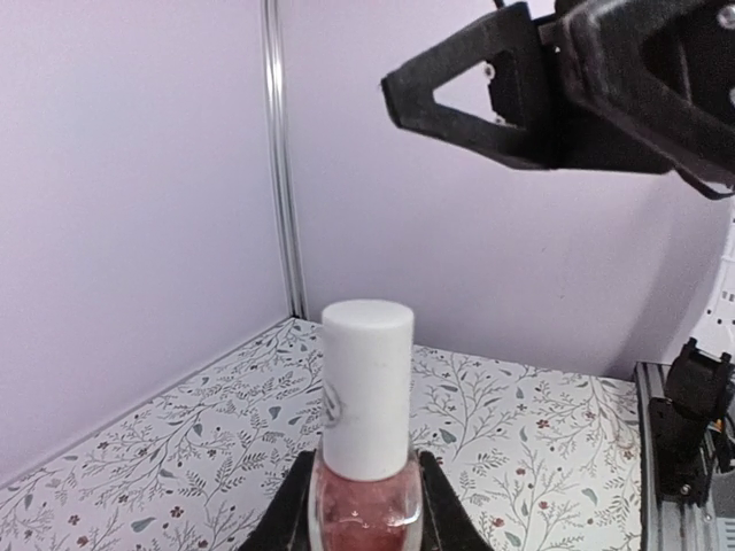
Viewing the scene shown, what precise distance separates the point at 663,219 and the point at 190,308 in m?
0.812

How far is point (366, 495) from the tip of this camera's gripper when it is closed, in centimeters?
3.4

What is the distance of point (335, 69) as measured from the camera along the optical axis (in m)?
0.691

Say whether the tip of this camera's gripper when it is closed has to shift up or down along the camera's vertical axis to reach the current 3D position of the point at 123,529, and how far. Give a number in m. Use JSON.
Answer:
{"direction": "down", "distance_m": 0.243}

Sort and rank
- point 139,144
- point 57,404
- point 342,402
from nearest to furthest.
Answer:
1. point 342,402
2. point 57,404
3. point 139,144

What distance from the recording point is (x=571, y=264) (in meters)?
0.580

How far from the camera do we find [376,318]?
60 mm

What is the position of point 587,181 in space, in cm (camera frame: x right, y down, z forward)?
(34.8, -13.7, 53.1)

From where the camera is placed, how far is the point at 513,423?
0.479 metres

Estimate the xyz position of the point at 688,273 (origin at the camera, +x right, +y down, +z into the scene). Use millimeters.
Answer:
(516, 6, 474)

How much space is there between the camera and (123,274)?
54.1cm

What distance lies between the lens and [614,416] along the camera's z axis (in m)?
0.453

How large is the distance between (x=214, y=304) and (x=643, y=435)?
74.7cm

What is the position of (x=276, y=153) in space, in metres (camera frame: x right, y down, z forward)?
(-0.187, -0.250, 0.799)

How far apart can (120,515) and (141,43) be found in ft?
2.248

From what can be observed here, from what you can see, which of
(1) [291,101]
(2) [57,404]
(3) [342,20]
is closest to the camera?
(2) [57,404]

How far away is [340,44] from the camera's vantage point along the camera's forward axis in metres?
0.668

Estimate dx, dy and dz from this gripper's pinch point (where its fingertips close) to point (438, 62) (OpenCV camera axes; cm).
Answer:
(2.1, -11.2, 0.8)

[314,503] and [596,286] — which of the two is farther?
[596,286]

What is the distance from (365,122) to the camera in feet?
2.278

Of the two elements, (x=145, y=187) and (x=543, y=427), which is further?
(x=145, y=187)

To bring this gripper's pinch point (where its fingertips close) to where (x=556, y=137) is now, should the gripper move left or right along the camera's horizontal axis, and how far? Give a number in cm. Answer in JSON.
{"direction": "right", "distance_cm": 7.5}

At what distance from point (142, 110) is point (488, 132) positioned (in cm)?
61.2

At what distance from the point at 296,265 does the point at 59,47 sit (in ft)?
2.146

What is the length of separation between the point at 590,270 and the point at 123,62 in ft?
2.696

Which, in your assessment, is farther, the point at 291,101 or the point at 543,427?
the point at 291,101

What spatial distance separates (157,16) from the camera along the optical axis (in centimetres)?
50.6
